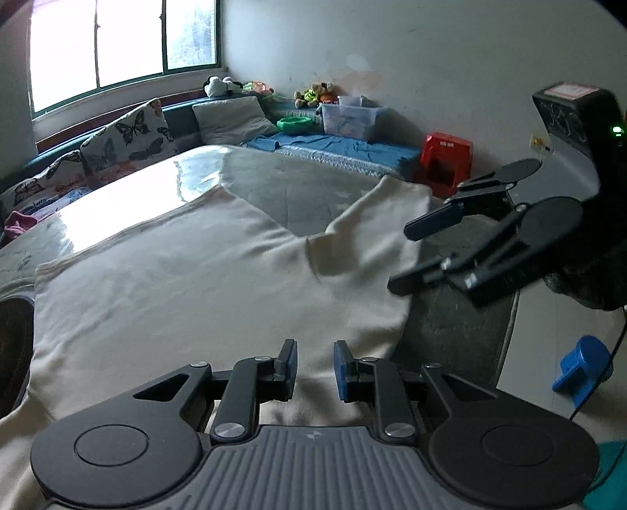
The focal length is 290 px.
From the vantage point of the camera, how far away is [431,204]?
36.7cm

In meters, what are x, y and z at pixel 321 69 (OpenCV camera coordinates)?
(0.039, -1.680, 1.981)

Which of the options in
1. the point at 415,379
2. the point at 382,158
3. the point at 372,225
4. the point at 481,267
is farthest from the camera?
the point at 382,158

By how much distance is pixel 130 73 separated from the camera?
182.6cm

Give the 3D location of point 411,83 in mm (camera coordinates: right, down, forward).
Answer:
(669, -1336, 1655)

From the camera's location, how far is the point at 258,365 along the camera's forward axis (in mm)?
103

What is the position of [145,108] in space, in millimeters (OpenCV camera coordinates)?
(-1115, -1080, 1437)

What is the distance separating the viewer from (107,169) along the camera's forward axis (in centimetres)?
136.2

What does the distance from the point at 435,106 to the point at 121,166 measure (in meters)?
2.097

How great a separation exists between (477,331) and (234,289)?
19.8cm

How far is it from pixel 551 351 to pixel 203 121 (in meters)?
2.439

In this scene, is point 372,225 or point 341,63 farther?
point 341,63

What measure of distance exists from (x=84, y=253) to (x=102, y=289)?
0.323 ft

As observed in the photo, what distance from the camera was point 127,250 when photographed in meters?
0.269

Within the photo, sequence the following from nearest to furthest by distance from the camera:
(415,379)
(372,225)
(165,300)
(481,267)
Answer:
1. (415,379)
2. (481,267)
3. (165,300)
4. (372,225)

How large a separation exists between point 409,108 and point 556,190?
2060 millimetres

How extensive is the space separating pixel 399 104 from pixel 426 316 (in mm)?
2090

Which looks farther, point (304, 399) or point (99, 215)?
point (99, 215)

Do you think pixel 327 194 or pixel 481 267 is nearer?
pixel 481 267

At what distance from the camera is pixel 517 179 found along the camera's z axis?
0.174m

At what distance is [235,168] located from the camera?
1.563 ft

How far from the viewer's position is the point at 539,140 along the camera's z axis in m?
1.337

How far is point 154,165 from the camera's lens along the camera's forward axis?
540mm
